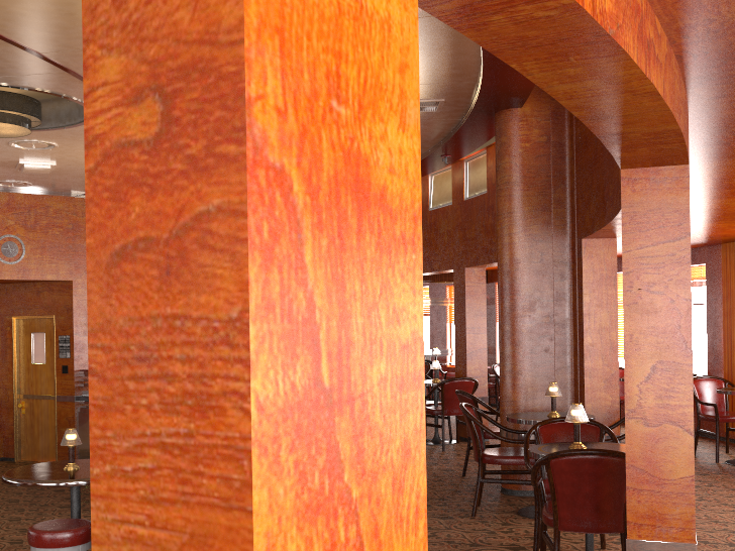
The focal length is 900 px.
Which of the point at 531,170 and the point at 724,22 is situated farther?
the point at 531,170

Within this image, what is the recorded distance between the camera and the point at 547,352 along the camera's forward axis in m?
7.25

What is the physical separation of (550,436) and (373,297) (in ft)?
15.6

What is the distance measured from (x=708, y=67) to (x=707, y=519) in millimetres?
4305

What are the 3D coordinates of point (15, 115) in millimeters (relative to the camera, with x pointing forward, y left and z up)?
(7084, 2764, 1254)

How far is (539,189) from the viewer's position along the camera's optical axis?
7316 millimetres

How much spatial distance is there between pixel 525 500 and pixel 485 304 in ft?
12.6

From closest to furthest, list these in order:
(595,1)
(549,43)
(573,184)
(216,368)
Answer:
(216,368), (595,1), (549,43), (573,184)

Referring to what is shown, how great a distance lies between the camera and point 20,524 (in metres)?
8.25

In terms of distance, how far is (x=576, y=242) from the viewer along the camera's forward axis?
7133mm

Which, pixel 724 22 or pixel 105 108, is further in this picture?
pixel 724 22

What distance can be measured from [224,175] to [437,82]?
19.6ft

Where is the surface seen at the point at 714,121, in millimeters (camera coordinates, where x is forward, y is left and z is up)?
(3770, -1441, 638)

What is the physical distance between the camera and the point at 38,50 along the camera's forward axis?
18.9 feet

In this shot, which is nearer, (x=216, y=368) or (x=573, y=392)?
(x=216, y=368)

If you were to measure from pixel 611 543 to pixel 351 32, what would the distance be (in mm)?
5218

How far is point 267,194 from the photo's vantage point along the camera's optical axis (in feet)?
3.09

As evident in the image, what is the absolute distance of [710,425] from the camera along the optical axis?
1045 centimetres

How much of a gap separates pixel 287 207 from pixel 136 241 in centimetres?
19

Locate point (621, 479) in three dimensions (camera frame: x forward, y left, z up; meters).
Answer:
(4.28, -1.22, -0.99)

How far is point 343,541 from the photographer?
1.02 meters

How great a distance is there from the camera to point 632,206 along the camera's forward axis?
3.70 metres

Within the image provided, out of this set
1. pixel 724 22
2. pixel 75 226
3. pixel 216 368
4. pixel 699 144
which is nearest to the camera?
pixel 216 368
